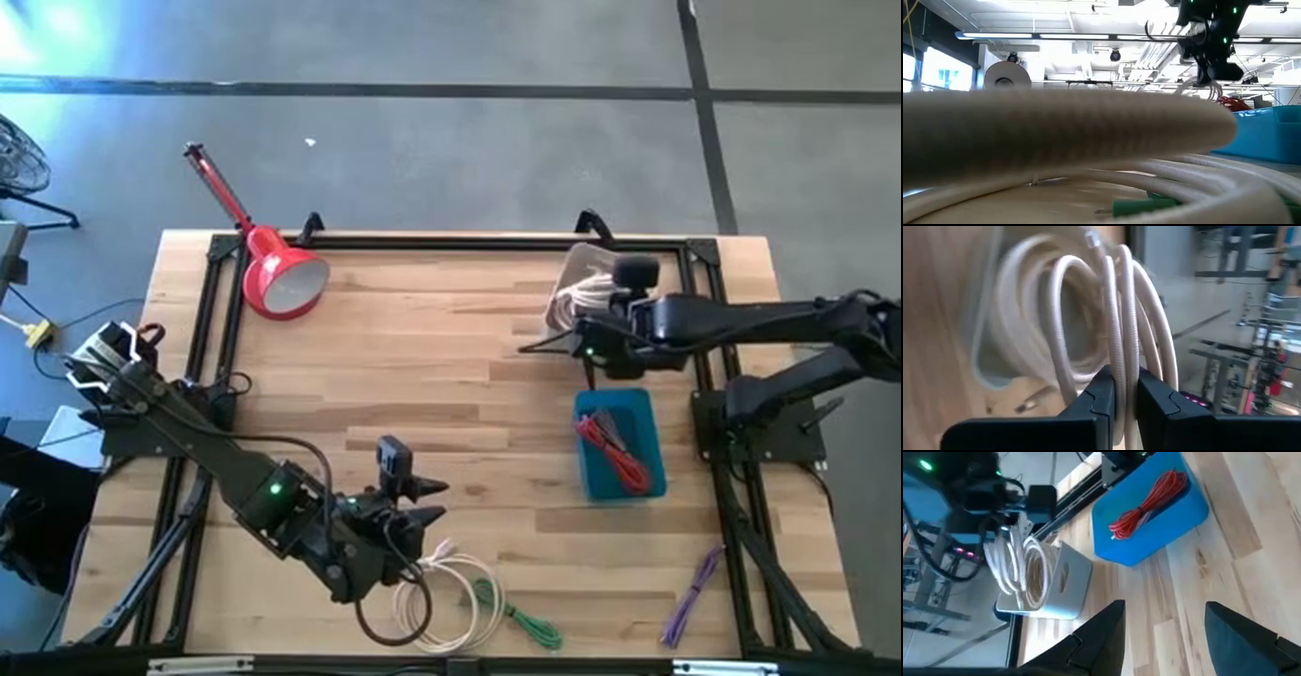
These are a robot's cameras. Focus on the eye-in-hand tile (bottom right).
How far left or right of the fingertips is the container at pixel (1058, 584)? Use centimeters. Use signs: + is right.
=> -15.8
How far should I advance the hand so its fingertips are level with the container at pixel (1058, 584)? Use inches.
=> 13.4
